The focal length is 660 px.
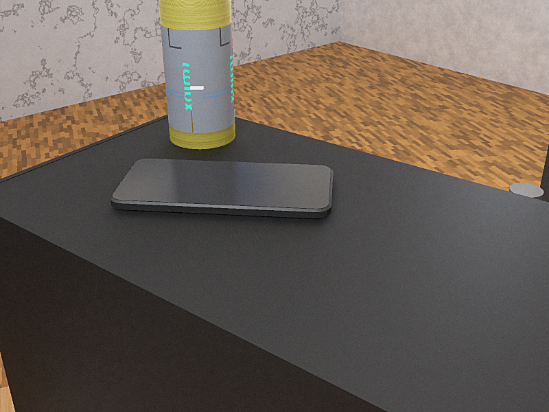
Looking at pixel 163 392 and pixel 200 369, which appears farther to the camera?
pixel 163 392

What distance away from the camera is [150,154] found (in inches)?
22.14

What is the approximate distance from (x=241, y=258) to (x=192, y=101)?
0.188 m

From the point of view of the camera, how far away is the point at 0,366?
1.771 m

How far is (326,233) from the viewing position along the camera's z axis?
1.457ft

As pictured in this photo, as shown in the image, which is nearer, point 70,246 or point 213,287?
point 213,287

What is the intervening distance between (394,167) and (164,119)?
23.4 centimetres

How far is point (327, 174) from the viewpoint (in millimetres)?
507

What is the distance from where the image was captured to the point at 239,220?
0.460 m

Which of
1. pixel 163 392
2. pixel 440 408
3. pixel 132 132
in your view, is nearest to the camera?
pixel 440 408

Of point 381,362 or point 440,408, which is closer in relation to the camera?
point 440,408

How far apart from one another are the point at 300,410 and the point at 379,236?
0.143m

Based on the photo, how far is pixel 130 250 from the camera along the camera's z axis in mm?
426

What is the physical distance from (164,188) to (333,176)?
0.133m

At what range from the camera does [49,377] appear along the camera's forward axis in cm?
52.0

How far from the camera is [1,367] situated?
69.52 inches

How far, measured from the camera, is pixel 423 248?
1.400 feet

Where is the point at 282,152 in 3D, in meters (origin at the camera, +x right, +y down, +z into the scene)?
(0.007, -0.046, 0.567)

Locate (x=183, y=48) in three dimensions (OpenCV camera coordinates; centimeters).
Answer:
(-7.3, -12.7, 53.3)

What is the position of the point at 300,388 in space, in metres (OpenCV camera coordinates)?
(0.013, 0.093, 0.334)

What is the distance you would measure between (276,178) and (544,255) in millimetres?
196

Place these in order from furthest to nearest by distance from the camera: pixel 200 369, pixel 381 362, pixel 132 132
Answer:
pixel 132 132
pixel 200 369
pixel 381 362

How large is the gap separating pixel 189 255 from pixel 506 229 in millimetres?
214
